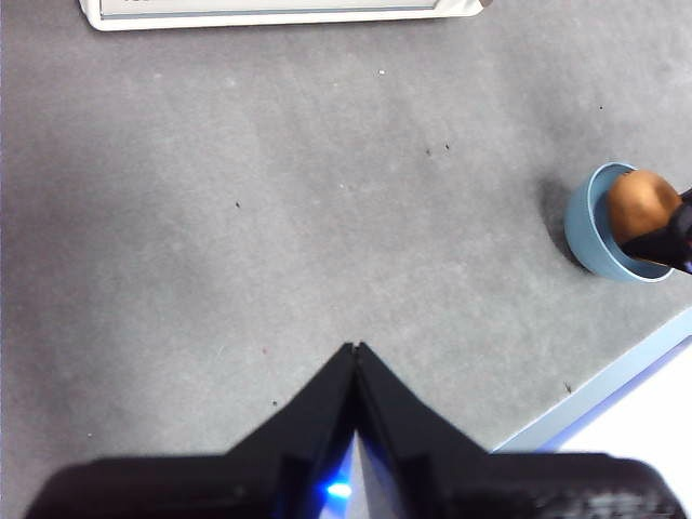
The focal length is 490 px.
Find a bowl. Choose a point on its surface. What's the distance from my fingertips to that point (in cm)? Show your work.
Where the fingertips would meet: at (358, 378), depth ≈ 12.3 cm
Bowl: at (595, 248), depth ≈ 44.7 cm
Forward = object depth − fingertip depth = 44.7 − 12.3 = 32.4 cm
Right of the fingertips ≈ 21.7 cm
Down from the fingertips ≈ -4.1 cm
Total distance = √(forward² + right² + down²) = √(32.4² + 21.7² + (-4.1)²) = 39.2 cm
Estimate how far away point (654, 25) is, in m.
0.697
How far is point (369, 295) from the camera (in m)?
0.393
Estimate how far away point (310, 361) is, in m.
0.359
